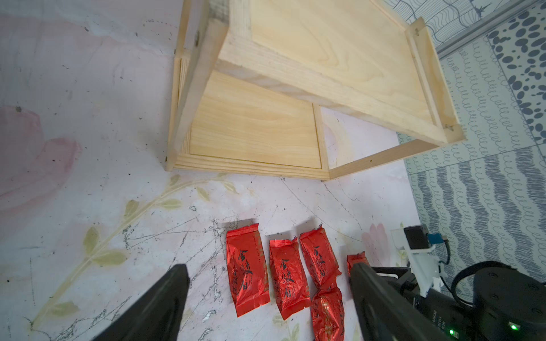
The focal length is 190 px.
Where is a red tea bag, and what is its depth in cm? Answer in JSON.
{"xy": [247, 270], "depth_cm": 26.1}
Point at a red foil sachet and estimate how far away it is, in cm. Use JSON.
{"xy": [321, 261], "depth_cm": 33.1}
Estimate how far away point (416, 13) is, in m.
0.50
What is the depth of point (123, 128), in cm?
24.9
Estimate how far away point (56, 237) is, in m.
0.20
